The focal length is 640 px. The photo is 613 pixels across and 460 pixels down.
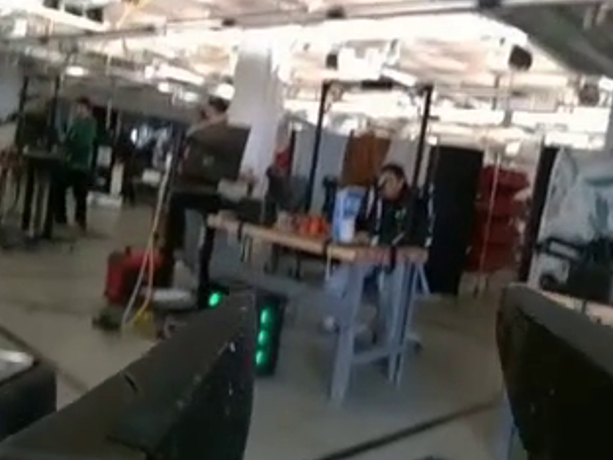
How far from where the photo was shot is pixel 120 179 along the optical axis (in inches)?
213.81

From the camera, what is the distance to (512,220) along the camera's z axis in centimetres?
566.6

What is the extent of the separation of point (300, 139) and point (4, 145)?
2577 mm

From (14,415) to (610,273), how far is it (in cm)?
269.9

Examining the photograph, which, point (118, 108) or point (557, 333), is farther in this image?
point (118, 108)

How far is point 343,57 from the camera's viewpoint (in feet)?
16.91

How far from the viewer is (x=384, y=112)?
4568 mm

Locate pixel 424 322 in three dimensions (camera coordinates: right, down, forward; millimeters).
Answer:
(1024, 797, 5556)

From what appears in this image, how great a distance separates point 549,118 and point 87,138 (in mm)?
3847

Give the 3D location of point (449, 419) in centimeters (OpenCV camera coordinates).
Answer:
(75.9, 100.5, 338.7)

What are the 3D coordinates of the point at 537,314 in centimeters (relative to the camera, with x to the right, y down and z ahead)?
(3.4, 1.2, 9.2)

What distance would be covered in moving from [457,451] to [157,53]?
402.5 centimetres

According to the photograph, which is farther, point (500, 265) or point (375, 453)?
point (500, 265)

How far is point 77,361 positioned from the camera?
3.37m

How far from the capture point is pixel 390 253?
3595 mm

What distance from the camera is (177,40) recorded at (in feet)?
17.67

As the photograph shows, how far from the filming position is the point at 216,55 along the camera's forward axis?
17.832ft

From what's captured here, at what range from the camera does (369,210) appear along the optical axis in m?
3.66

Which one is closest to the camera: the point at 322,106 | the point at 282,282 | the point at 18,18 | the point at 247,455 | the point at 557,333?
the point at 557,333

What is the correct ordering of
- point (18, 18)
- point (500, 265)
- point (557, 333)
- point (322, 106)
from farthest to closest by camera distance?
1. point (500, 265)
2. point (18, 18)
3. point (322, 106)
4. point (557, 333)

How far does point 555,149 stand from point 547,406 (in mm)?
5082

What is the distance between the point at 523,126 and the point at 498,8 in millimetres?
1444

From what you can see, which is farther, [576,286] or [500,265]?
[500,265]
